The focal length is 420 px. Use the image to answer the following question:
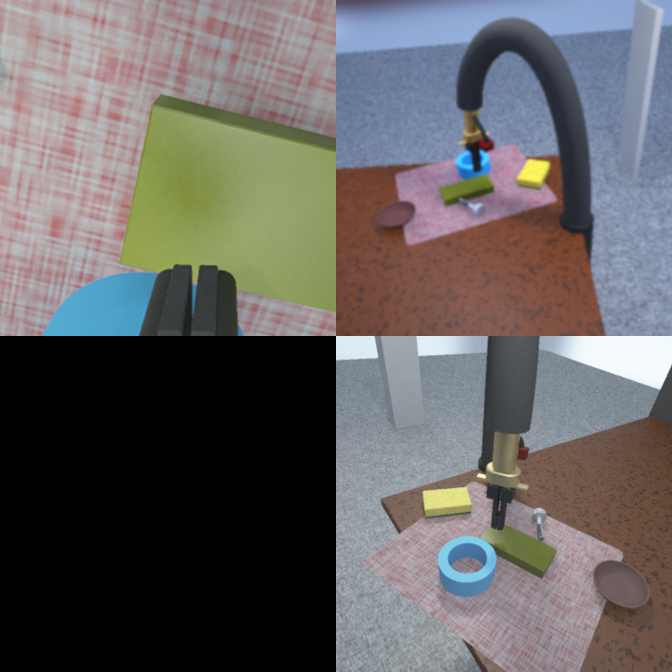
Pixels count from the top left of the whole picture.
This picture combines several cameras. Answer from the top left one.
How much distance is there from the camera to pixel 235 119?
0.169 m

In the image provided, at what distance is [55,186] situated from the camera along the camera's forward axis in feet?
0.674

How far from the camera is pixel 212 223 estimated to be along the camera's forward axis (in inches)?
6.84

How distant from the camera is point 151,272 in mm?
215

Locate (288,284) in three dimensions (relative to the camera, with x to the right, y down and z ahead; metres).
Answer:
(0.053, 0.051, 0.179)

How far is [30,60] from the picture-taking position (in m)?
0.187

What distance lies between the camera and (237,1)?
16.8 centimetres

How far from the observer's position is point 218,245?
0.177 m

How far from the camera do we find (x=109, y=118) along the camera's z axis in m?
0.191

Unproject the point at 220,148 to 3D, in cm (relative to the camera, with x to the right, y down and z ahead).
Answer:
(2.1, -0.8, 16.3)

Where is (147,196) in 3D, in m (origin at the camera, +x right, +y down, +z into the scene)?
(-0.008, 0.012, 0.173)

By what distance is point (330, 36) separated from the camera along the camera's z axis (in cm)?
16.8
